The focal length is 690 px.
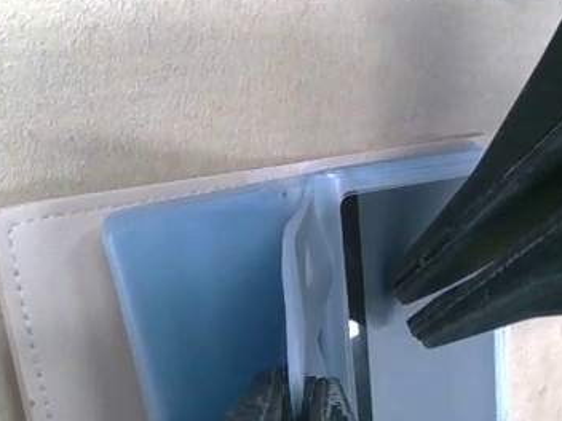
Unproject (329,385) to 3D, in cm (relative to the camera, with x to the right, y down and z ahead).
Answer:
(0.9, 3.3, 12.6)

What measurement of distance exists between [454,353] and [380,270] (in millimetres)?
46

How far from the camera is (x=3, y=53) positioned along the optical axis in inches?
5.48

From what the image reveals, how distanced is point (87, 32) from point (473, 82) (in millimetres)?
126

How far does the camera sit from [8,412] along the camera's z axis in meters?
0.141

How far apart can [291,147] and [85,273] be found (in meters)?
0.062

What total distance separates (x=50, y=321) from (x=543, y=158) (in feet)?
0.352

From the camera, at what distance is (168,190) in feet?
0.523

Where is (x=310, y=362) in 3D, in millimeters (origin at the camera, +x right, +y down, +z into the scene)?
(6, 32, 141)

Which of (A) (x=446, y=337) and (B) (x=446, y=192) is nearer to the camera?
(A) (x=446, y=337)

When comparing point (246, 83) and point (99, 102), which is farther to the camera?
point (246, 83)

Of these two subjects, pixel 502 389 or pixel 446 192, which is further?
pixel 502 389

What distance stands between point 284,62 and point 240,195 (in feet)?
0.130

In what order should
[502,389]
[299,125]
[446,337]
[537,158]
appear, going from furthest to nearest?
[502,389], [299,125], [446,337], [537,158]

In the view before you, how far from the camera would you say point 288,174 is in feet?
0.579

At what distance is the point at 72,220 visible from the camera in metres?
0.147

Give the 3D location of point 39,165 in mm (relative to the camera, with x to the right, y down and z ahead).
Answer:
(-48, -9, 143)

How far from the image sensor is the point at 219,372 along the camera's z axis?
0.512 ft

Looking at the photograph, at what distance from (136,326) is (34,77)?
0.054m

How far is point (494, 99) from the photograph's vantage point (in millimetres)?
228

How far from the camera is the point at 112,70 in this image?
0.152 meters

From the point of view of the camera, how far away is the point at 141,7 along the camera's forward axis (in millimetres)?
155

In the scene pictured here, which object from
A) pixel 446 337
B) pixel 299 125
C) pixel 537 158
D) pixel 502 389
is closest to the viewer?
pixel 537 158
